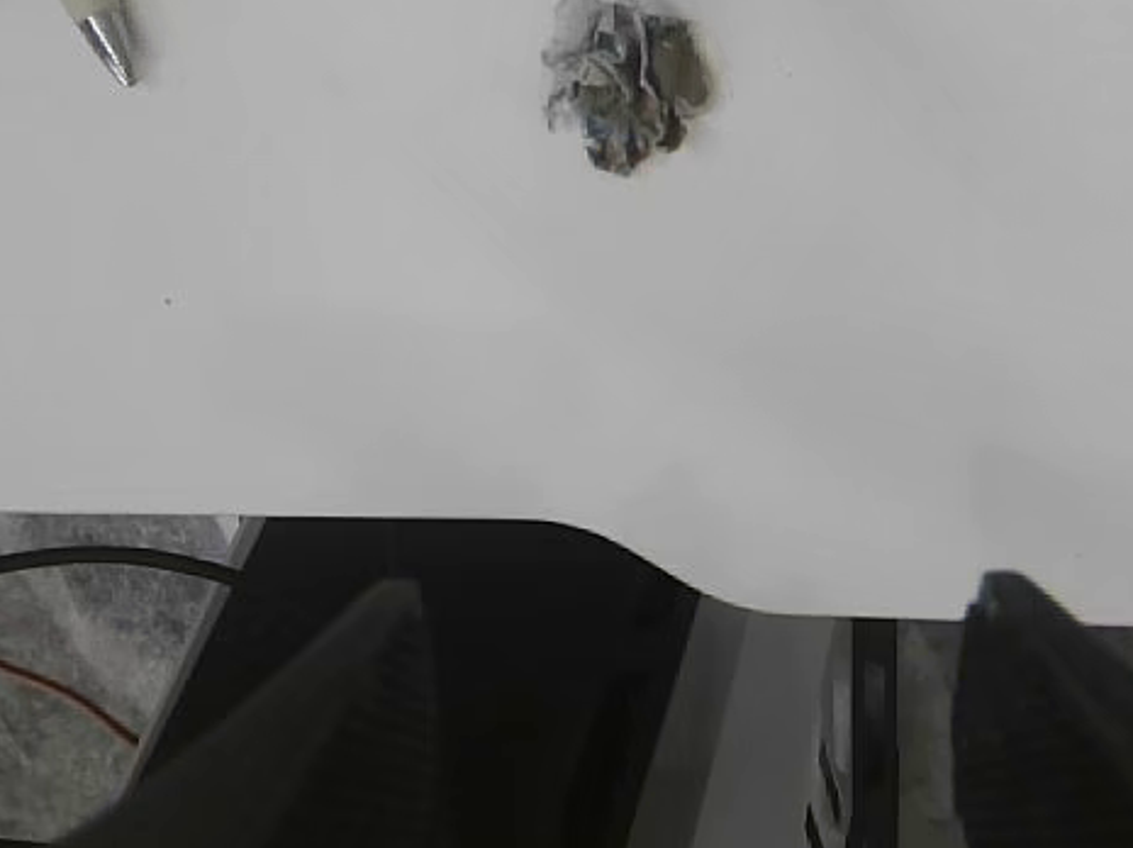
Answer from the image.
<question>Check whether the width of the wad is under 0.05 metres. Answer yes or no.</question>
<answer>Yes.</answer>
